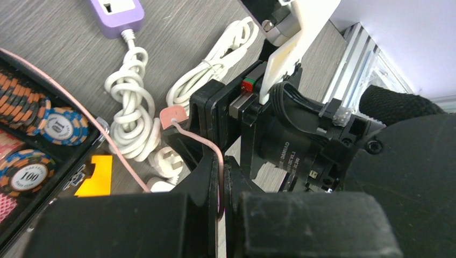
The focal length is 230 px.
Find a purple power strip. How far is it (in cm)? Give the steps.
Position in the image: (116, 21)
Opposite edges: (97, 19), (142, 19)
Apparent size = 142 − 97 = 45 px
True size ≈ 4.7 cm
Distance from the camera = focal length × true size ÷ apparent size = 230 × 4.7 ÷ 45 = 24.0 cm
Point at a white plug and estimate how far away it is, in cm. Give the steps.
Position in the image: (166, 161)
Opposite edges: (158, 151), (178, 175)
Apparent size = √((178 − 158)² + (175 − 151)²) = 31 px
True size ≈ 3.6 cm
Distance from the camera = focal length × true size ÷ apparent size = 230 × 3.6 ÷ 31 = 26.7 cm
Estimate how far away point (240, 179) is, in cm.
9.7
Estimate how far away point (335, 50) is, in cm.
47.0
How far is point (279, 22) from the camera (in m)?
0.11
